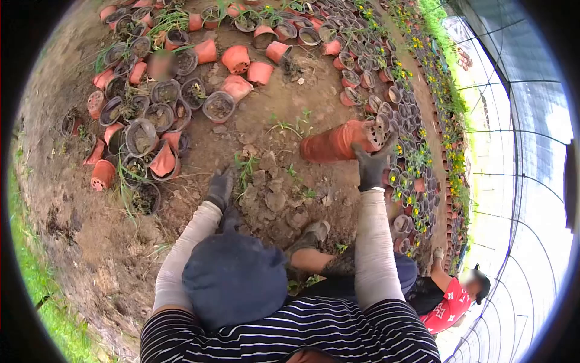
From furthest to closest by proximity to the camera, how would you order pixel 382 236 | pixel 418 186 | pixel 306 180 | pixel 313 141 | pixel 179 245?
pixel 418 186 → pixel 306 180 → pixel 313 141 → pixel 382 236 → pixel 179 245

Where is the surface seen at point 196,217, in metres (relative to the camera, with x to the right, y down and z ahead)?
(-0.205, 0.066, 0.354)

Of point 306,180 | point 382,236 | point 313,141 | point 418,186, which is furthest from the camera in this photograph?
point 418,186

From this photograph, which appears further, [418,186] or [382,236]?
[418,186]

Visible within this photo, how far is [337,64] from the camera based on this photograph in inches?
28.46

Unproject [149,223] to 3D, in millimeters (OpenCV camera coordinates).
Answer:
(-474, 120, 469)

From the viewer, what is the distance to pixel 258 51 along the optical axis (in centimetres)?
59.3

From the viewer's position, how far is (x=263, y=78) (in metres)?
0.546

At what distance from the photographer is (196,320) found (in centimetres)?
16.1

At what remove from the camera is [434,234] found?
1327 mm

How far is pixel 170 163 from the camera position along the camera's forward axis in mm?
405

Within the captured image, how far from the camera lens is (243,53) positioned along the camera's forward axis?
0.474 m

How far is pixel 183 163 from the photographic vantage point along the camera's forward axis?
1.671 feet

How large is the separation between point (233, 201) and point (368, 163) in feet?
1.409

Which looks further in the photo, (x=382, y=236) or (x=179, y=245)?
(x=382, y=236)

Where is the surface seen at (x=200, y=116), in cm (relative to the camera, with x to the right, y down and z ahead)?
(-30.0, -22.6, 51.9)

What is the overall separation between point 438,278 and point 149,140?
153.9 cm

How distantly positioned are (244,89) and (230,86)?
0.155 feet

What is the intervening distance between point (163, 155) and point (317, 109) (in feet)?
1.925

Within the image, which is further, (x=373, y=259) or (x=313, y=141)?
(x=313, y=141)

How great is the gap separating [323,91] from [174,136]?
60.9cm

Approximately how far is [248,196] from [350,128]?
35.1cm

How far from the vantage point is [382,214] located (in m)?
0.380
